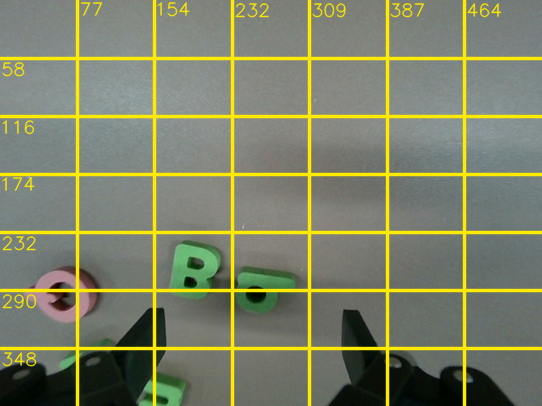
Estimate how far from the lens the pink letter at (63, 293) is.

around 19.8 cm

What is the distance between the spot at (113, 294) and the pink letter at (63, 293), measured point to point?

around 3.2 cm

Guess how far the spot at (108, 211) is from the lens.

around 18.8 cm

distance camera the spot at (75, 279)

around 18.8 cm

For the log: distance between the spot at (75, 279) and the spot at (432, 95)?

around 22.3 cm

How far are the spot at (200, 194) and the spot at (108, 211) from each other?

around 5.5 cm

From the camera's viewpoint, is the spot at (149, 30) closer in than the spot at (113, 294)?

yes

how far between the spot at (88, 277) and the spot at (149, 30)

around 14.4 cm

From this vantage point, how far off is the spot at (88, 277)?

around 19.4 cm

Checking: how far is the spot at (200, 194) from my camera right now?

around 18.4 cm

